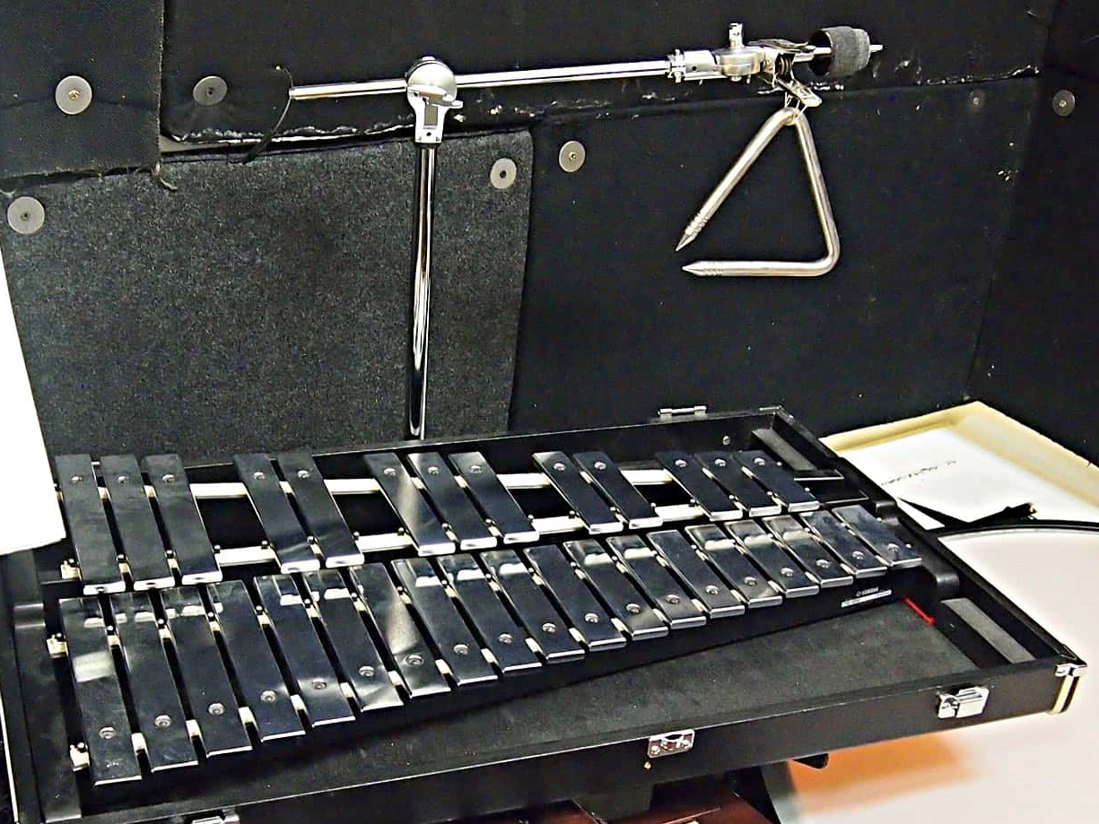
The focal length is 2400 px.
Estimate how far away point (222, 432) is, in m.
2.205
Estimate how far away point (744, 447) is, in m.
2.252
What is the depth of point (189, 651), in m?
1.851
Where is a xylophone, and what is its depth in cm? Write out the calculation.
Pixel: (412, 586)
Opposite edges: (0, 653), (889, 506)
Size in pixels = √((889 - 0)² + (653 - 506)²) = 901 px
True size ≈ 73.8 cm
Distance = focal length × true size / size in pixels = 2400 × 73.8 / 901 = 196.6 cm
